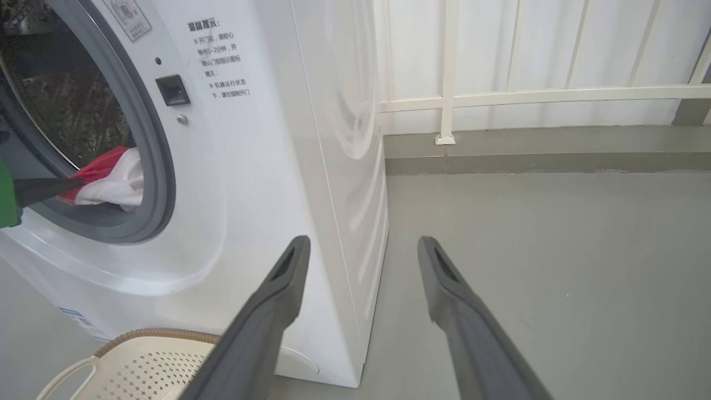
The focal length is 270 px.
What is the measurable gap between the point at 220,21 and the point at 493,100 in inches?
43.04

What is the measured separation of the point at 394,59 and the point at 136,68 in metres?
1.015

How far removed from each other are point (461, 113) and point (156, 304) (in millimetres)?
1214

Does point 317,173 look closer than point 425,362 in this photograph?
Yes

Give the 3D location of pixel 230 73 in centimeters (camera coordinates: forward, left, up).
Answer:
(17.9, 8.3, 9.9)

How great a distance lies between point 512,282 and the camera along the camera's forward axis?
1.971 feet

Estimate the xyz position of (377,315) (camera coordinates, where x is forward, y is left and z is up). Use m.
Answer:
(0.569, -0.047, -0.196)

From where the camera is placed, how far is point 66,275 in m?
0.411

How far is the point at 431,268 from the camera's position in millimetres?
93

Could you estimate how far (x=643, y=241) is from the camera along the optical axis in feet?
2.092

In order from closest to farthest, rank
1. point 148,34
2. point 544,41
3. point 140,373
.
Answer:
point 148,34 → point 140,373 → point 544,41

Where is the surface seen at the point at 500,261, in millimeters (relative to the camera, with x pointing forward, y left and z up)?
(656, -353, -95)

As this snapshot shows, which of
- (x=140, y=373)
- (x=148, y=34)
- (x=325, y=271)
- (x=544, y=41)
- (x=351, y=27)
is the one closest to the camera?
(x=148, y=34)

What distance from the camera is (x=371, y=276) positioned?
522mm

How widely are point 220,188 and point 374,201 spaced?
322 millimetres

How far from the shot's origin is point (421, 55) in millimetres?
1002

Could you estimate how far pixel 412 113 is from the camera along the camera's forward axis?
3.737 feet

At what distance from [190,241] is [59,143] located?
31.1 cm

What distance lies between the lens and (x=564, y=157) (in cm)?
92.1

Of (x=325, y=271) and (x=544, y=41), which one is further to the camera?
(x=544, y=41)

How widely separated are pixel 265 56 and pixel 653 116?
150.2 centimetres

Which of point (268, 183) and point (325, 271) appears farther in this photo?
point (325, 271)

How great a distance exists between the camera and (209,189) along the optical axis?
0.268 m
